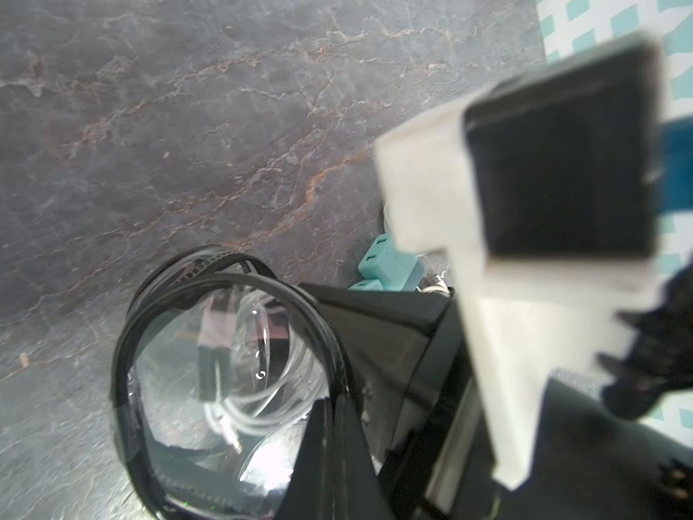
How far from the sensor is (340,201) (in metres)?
0.24

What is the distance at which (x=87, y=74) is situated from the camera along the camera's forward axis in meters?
0.15

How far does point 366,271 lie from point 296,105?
0.447 ft

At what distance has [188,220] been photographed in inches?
6.96

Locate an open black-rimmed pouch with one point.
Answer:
(163, 404)

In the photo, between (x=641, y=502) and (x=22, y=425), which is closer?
(x=641, y=502)

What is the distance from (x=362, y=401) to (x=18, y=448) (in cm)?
16.6

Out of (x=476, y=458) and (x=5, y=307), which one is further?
(x=5, y=307)

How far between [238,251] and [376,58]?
0.735 feet

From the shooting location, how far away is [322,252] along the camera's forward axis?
23.1 cm

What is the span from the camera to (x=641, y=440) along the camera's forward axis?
9.3 cm

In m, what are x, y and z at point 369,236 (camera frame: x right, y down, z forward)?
(0.020, -0.020, 0.260)

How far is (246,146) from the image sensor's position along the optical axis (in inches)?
7.92

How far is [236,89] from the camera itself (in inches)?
7.86

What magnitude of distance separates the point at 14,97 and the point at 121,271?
3.71 inches

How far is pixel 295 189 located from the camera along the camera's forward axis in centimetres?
22.1

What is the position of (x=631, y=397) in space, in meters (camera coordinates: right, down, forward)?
(0.071, 0.032, 0.078)

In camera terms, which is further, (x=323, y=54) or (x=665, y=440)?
(x=323, y=54)
